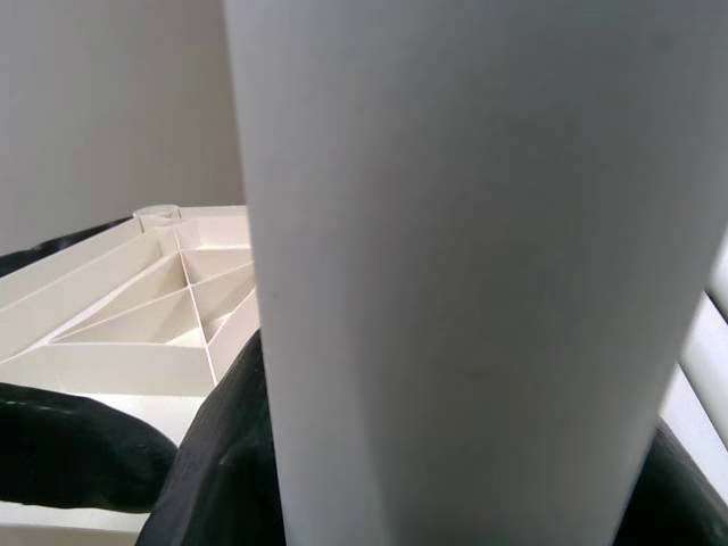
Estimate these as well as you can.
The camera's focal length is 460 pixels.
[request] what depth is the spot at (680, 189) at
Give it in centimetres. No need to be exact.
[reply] Roughly 5 centimetres from the viewpoint.
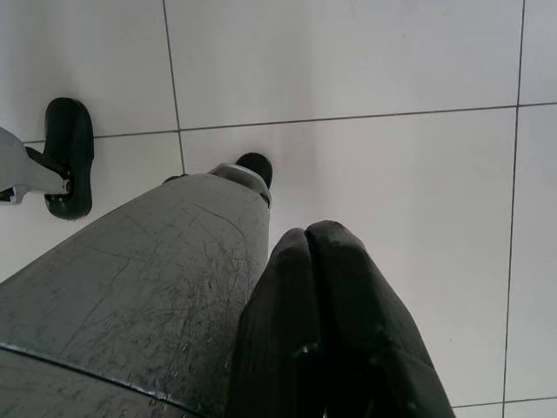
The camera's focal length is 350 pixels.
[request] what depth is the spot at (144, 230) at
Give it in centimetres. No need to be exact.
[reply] Roughly 11 centimetres from the viewpoint.
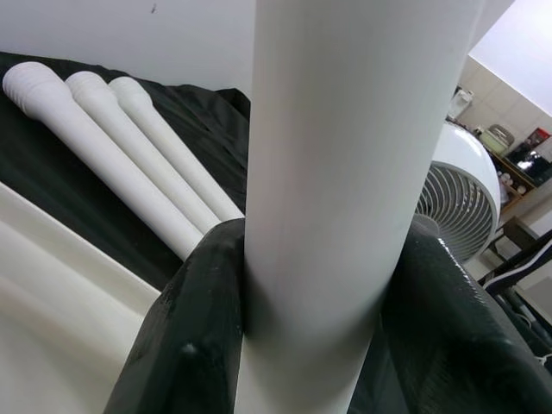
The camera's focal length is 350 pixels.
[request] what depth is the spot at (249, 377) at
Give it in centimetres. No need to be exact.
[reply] Roughly 9 centimetres from the viewpoint.
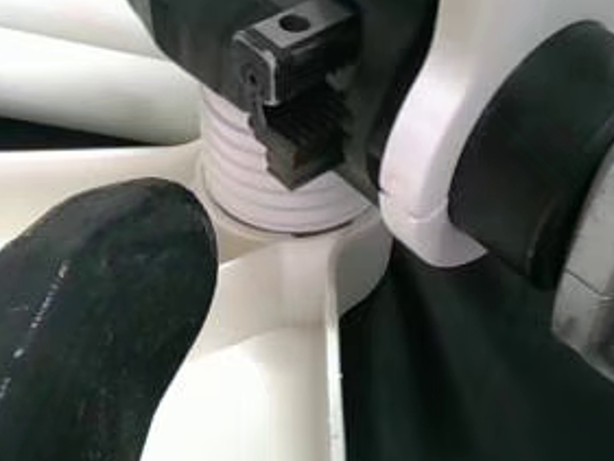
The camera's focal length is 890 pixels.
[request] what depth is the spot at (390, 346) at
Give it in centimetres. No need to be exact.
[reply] Roughly 24 centimetres from the viewpoint.
